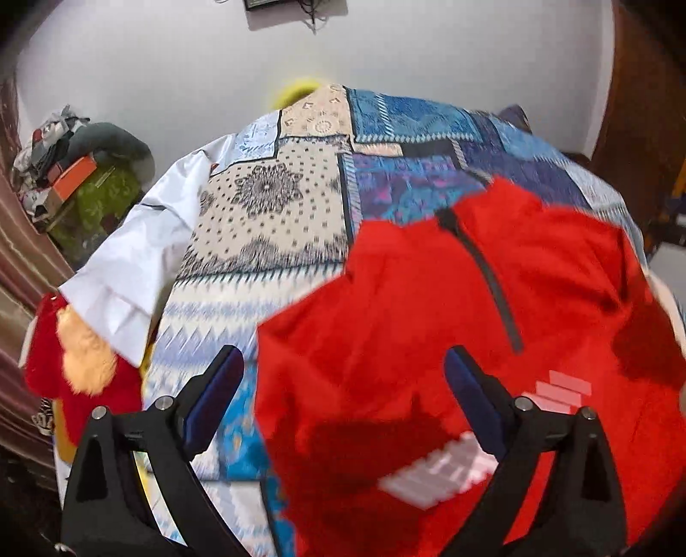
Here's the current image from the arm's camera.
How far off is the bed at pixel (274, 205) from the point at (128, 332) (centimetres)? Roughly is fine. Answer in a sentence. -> The distance from the point at (128, 332) to the bed at pixel (274, 205) is 27 cm.
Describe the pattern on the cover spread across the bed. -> It has a patchwork of blue, white and beige panels, including a beige one with dark dots and a flower-like medallion.
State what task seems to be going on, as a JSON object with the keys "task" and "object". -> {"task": "handling or folding clothing", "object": "red garment"}
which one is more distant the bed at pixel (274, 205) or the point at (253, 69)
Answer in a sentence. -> Between the bed at pixel (274, 205) and the point at (253, 69), the object deeper in the scene is the point at (253, 69).
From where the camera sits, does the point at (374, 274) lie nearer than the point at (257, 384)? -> no
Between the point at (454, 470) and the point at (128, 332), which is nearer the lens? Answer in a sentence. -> Of the point at (128, 332) and the point at (454, 470), the camera is closer to the point at (454, 470).
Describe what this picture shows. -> Two black gripper fingers are in front of a red garment with a dark zipper, spread over a patchwork-patterned cover, with a pale wall and piled fabric items in the background.
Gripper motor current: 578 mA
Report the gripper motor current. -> The gripper motor current is 578 mA.
